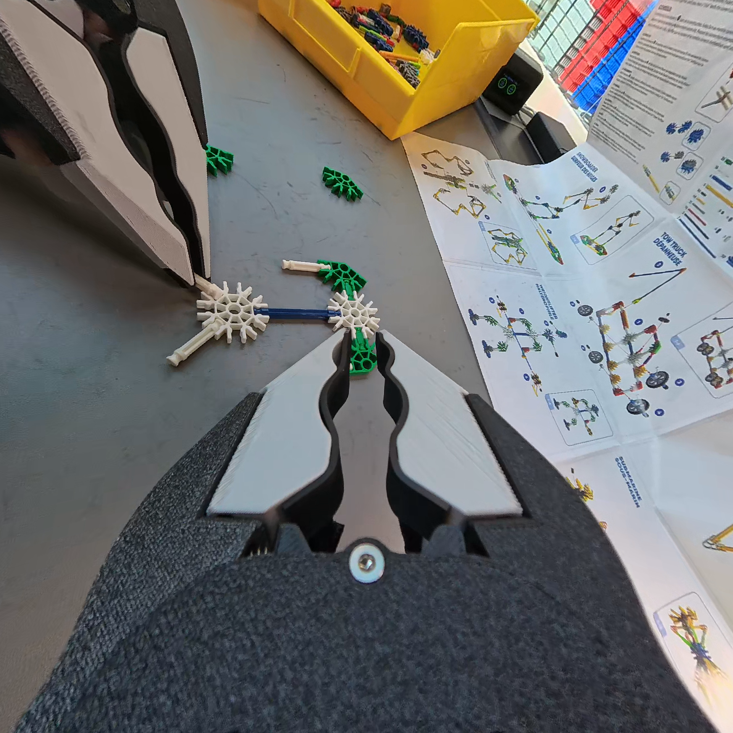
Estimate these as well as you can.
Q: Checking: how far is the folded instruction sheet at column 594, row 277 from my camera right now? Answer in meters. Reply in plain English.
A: That's 0.353 m.
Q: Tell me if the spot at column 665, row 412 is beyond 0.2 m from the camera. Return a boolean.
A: True
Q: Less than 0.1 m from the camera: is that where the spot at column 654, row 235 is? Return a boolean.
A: False
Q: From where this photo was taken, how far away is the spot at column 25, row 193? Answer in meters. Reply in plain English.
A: Maybe 0.158 m.
